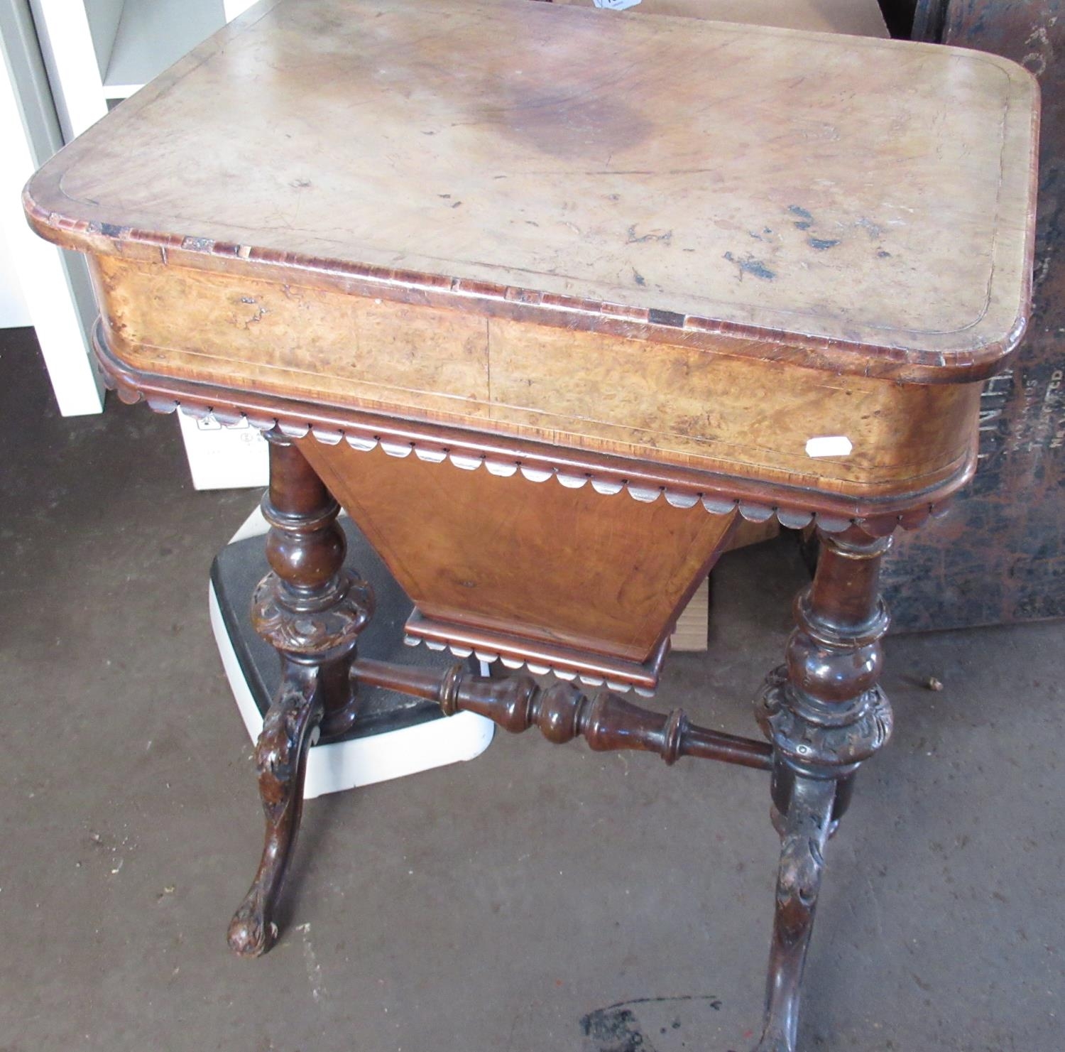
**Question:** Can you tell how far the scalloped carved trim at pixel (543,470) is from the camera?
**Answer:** About 114.7 cm from the camera.

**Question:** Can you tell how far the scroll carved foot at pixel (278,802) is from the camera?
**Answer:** About 146.7 cm from the camera.

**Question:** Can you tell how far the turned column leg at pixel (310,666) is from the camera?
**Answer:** About 147.9 cm from the camera.

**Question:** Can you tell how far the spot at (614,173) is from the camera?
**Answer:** About 118.8 cm from the camera.

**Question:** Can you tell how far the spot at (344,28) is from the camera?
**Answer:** About 136.1 cm from the camera.

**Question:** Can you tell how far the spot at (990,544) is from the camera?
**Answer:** About 168.9 cm from the camera.

